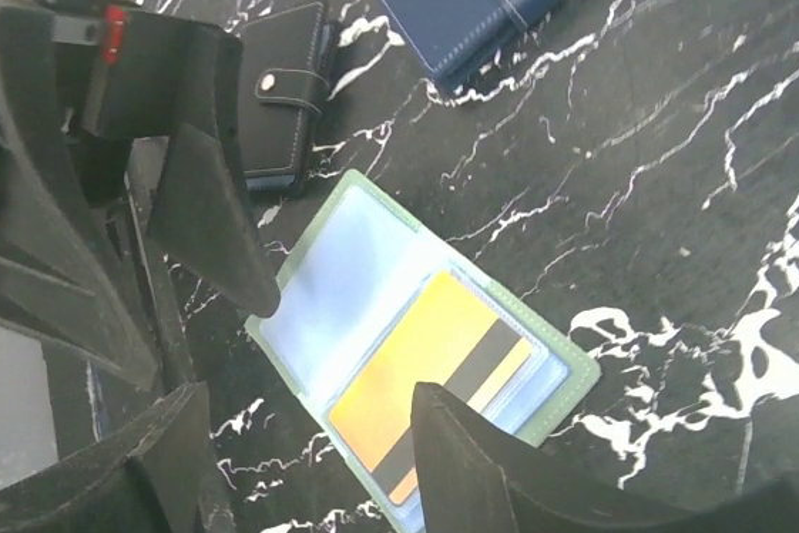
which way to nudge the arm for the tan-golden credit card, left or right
right

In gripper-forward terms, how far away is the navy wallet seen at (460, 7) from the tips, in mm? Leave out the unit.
196

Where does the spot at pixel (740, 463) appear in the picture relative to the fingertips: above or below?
below

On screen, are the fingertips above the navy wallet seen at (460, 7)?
no

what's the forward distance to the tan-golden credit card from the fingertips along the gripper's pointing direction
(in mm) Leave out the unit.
69

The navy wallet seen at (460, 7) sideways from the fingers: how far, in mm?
right 68

